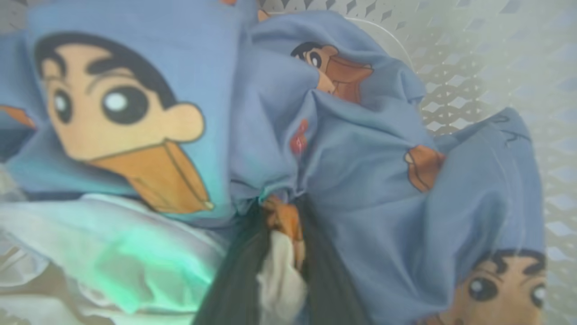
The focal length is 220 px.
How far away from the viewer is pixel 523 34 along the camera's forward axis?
0.163m

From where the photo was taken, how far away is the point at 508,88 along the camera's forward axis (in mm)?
163

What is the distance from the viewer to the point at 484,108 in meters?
0.160

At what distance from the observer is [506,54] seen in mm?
160

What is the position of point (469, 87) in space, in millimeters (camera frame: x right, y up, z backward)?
(133, 52, -158)

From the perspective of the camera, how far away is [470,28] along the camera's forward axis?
0.488 feet

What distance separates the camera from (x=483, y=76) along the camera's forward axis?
0.157 meters

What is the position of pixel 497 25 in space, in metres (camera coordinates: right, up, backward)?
(0.156, 0.099, -0.156)

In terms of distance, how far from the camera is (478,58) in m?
0.155

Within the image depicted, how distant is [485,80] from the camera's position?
158 millimetres
